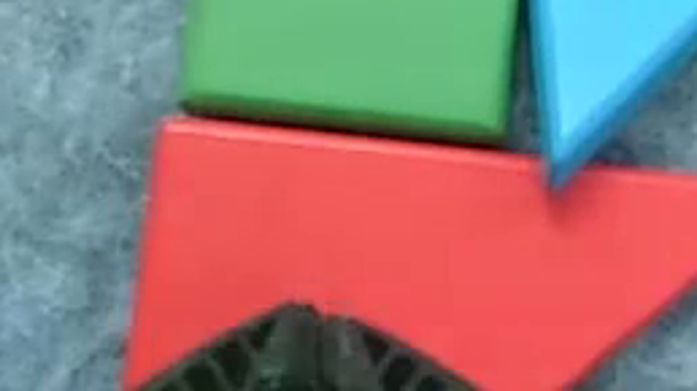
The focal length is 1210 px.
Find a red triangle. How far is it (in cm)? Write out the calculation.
Position in the image: (514, 279)
Edges: (141, 251), (667, 304)
Apparent size = sqrt((667 - 141)^2 + (304 - 251)^2) = 529 px
True size ≈ 5.5 cm
Depth = focal length * true size / apparent size = 1210 * 5.5 / 529 = 12.6 cm
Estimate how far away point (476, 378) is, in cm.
12.5
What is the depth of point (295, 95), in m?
0.13
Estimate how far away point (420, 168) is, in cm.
12.7
